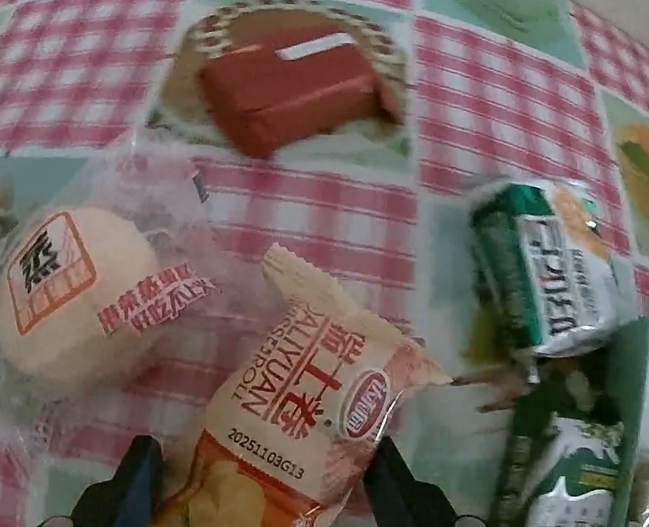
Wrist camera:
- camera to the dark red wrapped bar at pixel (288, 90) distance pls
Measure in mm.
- About 153 mm
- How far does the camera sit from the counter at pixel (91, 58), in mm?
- About 184 mm
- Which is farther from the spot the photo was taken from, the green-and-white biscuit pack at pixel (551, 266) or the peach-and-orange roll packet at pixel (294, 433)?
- The green-and-white biscuit pack
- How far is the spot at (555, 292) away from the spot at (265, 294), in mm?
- About 102 mm
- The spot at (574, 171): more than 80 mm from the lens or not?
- Yes
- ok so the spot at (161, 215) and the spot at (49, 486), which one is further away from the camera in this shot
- The spot at (161, 215)
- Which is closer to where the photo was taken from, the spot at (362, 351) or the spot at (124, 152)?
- The spot at (362, 351)
